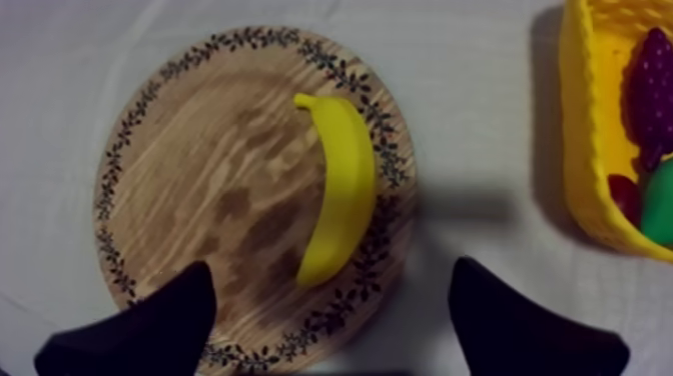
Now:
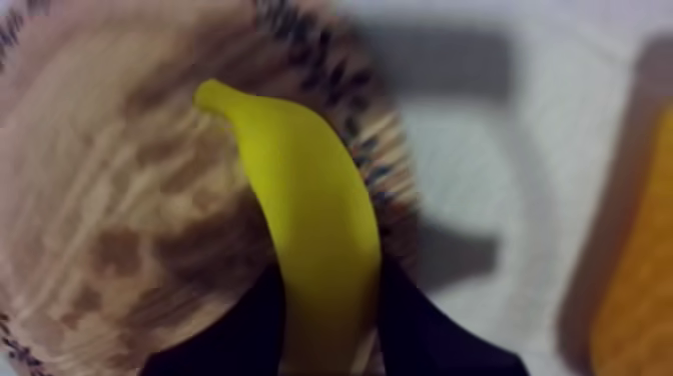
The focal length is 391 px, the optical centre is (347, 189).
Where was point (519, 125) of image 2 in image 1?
[458, 83]
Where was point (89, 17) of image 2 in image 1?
[208, 77]
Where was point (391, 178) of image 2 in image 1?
[389, 118]
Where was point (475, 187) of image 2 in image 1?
[441, 120]
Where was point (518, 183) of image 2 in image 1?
[467, 113]
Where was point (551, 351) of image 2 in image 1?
[536, 220]
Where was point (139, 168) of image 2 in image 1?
[249, 150]
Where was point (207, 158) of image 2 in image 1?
[290, 135]
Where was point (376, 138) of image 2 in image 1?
[377, 101]
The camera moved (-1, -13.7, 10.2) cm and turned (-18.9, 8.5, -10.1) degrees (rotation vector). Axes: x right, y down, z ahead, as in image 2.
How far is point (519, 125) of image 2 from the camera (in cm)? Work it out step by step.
In image 1: (458, 83)
Lens distortion: too large to triangulate
Depth: about 16.7 cm
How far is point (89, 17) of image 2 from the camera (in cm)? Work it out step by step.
In image 1: (208, 77)
Lens distortion: too large to triangulate
Depth: about 15.4 cm
